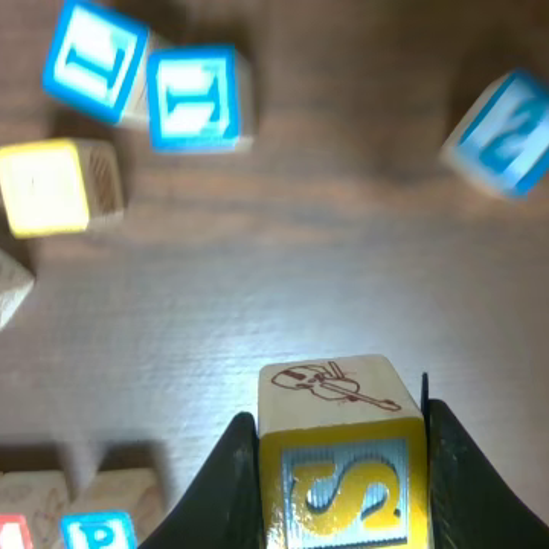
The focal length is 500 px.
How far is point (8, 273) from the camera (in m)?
0.205
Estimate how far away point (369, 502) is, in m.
0.083
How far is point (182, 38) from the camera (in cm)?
19.2
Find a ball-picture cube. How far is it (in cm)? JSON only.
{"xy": [60, 173], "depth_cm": 17.2}
